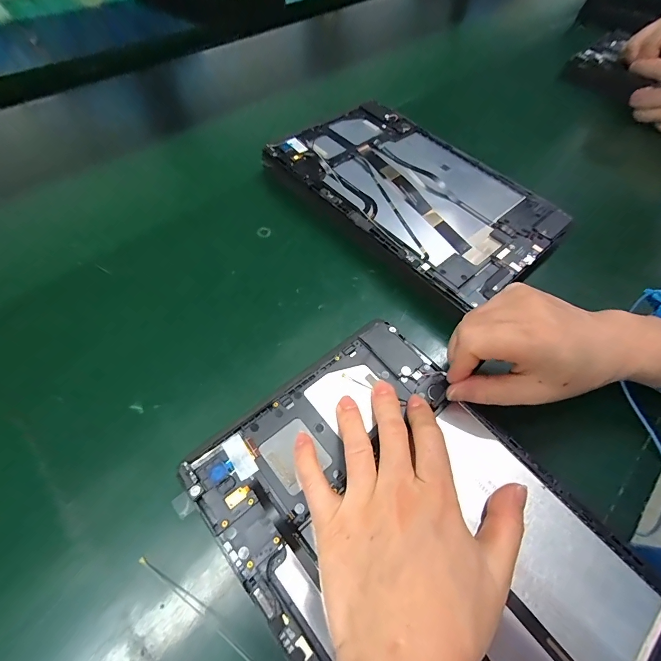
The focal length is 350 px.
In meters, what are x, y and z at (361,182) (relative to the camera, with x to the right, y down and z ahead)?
(0.027, -0.131, 0.312)

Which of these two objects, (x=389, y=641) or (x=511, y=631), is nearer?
(x=389, y=641)

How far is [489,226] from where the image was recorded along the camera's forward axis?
293mm

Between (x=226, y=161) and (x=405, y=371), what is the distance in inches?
31.29

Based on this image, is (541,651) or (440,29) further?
(440,29)

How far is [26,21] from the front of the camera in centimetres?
79.0

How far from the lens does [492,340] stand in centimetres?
17.4

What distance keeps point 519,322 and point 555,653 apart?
0.478 ft

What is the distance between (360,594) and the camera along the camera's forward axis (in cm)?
14.1

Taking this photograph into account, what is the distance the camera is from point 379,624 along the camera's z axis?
13.3 cm

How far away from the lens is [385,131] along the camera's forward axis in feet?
1.160

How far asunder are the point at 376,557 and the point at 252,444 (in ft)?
0.267

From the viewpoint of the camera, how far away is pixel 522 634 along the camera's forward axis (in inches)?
6.10

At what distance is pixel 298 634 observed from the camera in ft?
0.489

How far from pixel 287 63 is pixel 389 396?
808 mm

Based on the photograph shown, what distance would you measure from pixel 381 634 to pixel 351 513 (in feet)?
0.140

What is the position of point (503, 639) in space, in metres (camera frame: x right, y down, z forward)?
(0.076, 0.136, 0.154)

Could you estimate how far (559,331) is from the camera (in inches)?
6.73

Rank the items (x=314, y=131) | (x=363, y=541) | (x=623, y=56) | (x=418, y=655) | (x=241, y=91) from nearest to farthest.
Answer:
(x=418, y=655), (x=363, y=541), (x=314, y=131), (x=623, y=56), (x=241, y=91)

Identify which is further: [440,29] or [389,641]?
[440,29]

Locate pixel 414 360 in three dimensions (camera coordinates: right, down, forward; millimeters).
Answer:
(52, 18, 219)

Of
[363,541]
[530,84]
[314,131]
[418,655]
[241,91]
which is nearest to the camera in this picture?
[418,655]

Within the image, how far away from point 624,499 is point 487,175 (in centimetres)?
27.4
